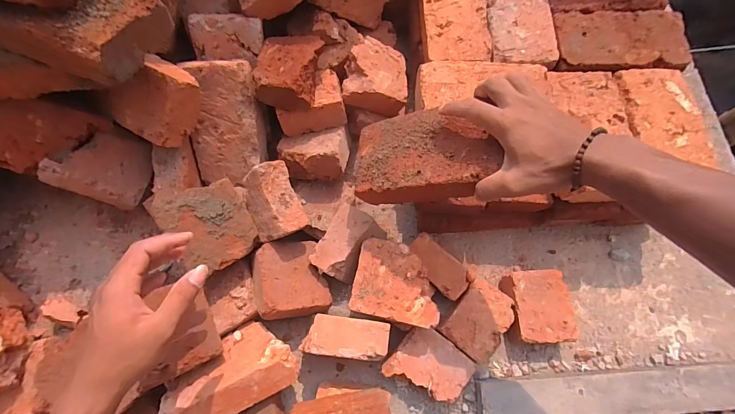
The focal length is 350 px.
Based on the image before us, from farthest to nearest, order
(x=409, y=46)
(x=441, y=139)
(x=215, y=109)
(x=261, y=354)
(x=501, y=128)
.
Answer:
1. (x=409, y=46)
2. (x=215, y=109)
3. (x=261, y=354)
4. (x=441, y=139)
5. (x=501, y=128)

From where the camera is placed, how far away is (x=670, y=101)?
0.519 metres

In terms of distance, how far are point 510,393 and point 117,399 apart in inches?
17.91

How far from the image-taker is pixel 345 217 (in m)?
0.522

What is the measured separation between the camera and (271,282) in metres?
0.489

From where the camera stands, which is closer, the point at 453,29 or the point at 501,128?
the point at 501,128

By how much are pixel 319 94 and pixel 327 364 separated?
0.407 m

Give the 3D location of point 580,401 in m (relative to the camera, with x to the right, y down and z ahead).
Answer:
(0.290, 0.265, 0.484)

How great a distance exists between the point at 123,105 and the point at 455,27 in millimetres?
498

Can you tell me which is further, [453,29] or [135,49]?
[453,29]

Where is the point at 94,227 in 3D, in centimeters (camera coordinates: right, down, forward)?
(-45.5, 3.4, 59.2)

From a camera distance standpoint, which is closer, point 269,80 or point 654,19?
point 269,80

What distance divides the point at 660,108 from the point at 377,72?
1.365 ft

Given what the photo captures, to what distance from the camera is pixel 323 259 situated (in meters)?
0.508

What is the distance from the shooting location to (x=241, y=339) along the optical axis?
1.630ft

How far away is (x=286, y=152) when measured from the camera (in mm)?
539

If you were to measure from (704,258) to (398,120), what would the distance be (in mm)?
322

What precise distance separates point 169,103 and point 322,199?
24.4cm

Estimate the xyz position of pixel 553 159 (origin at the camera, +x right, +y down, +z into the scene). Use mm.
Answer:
(167, -42, 319)

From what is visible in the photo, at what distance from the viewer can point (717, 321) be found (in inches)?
22.07

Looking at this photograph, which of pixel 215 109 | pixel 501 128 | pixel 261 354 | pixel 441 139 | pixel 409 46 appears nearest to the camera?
pixel 501 128

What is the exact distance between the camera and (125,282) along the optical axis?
12.00 inches

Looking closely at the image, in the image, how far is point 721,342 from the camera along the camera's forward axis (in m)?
0.557
